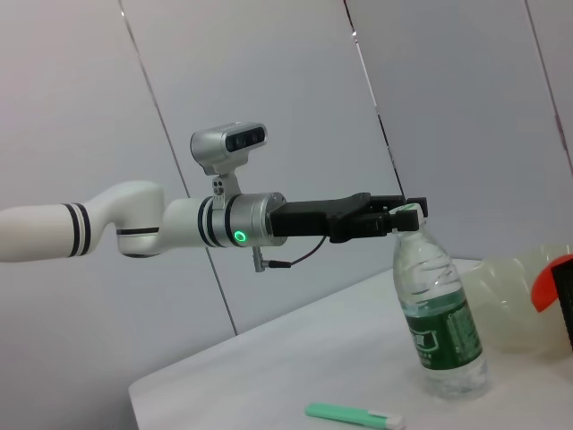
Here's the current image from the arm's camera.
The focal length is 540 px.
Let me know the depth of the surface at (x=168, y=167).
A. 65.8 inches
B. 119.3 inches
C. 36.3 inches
C
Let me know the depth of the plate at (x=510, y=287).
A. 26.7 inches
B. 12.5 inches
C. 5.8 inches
A
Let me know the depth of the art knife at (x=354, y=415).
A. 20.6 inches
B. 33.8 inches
A
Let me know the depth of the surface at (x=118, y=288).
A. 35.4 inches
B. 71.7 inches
A
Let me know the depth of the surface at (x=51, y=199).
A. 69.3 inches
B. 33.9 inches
B
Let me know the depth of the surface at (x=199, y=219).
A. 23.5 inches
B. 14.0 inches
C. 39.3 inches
A
